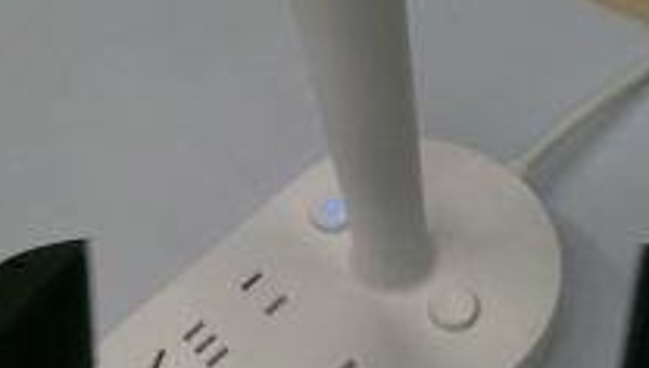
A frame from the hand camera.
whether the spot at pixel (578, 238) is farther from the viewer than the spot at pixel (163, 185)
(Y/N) N
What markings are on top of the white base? It has dark, narrow slots like those of power outlets.
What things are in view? A white power strip-like base with an upright post, two round buttons, outlet slots and a cord, plus dark gripper parts at the edges.
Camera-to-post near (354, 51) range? Depth: 13.4 cm.
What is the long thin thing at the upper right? A white cord
